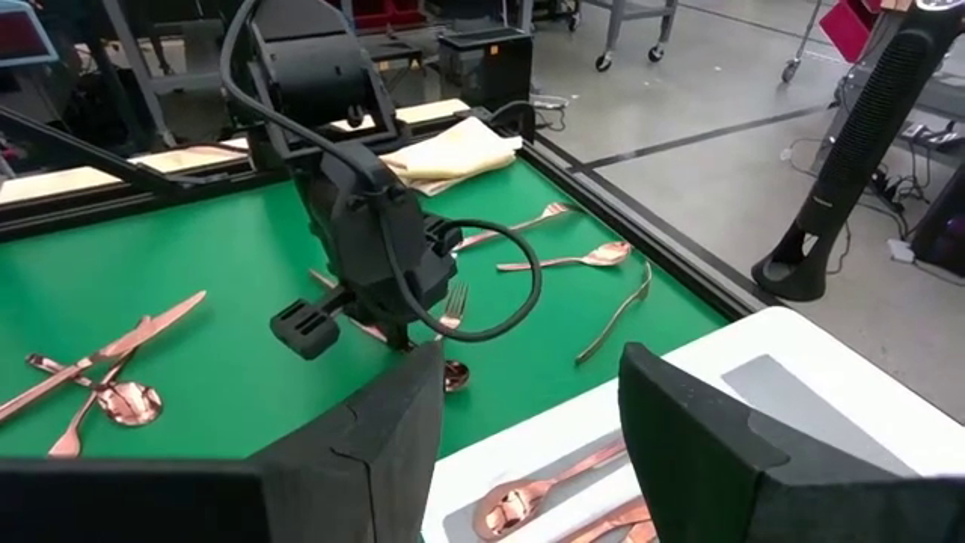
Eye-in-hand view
Q1. Does the copper spoon @ (507, 507) miss out on being the less distant of it and the fork @ (454, 311) from the lens?
A: no
B: yes
A1. A

Q2. Scanning the photo bottom row first and moving up, which gets encountered later, the copper spoon @ (507, 507) or the fork @ (454, 311)?
A: the copper spoon
B: the fork
A2. B

Q3. If both were identical tools, which would look smaller to this wrist camera, the fork @ (454, 311) or the copper spoon @ (507, 507)?
A: the copper spoon
B: the fork
A3. B

Q4. Treated as a south-up map, would the fork @ (454, 311) lie to the north of the copper handle @ (597, 460)?
A: yes
B: no
A4. B

Q5. Which direction in the picture, left or right, would the fork @ (454, 311) travel if it were pushed directly toward the gripper?
A: right
B: left
A5. A

